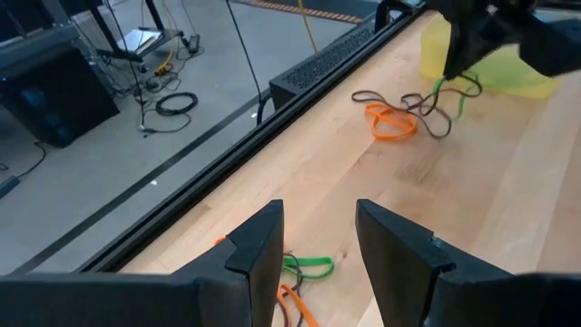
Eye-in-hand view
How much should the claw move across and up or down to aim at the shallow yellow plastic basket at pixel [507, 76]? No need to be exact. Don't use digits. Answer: right twenty-eight centimetres / up four centimetres
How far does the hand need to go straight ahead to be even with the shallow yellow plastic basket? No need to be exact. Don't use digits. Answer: thirty-one centimetres
